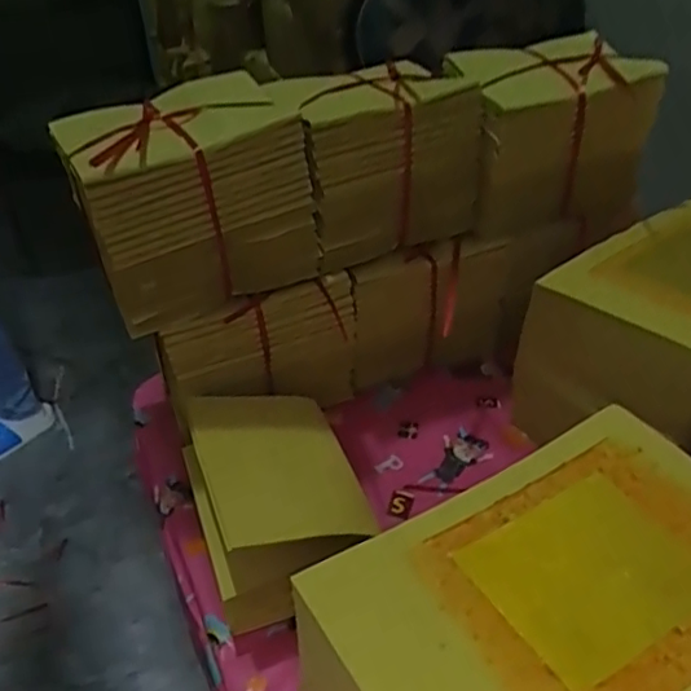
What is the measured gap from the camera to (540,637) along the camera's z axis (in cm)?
33.7

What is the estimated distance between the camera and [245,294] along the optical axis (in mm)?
566

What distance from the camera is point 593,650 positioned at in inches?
12.97

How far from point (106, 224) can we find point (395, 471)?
30.6cm

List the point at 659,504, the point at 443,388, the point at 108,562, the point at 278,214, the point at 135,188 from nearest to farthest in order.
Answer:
the point at 659,504, the point at 135,188, the point at 278,214, the point at 443,388, the point at 108,562

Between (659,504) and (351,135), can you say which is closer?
(659,504)

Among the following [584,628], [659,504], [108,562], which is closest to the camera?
[584,628]

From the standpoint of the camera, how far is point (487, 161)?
607 mm

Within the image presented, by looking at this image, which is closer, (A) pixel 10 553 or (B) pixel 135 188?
(B) pixel 135 188

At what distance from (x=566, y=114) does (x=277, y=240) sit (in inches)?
10.56

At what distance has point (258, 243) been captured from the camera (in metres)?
0.548

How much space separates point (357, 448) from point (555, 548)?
10.44 inches

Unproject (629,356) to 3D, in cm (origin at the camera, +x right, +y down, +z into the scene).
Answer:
(20.8, 0.8, 53.2)

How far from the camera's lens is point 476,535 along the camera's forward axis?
386mm

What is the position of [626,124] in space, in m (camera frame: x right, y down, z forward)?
(0.244, -0.191, 0.628)

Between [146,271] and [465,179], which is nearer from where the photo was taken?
[146,271]

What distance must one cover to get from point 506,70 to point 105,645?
46.43 inches

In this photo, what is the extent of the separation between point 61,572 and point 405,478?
41.71 inches

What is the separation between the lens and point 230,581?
0.464 metres

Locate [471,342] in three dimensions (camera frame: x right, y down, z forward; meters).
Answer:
(0.124, -0.003, 0.712)

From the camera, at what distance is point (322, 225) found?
57.0cm

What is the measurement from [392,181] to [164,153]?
189 mm

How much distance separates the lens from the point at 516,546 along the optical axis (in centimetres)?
37.9
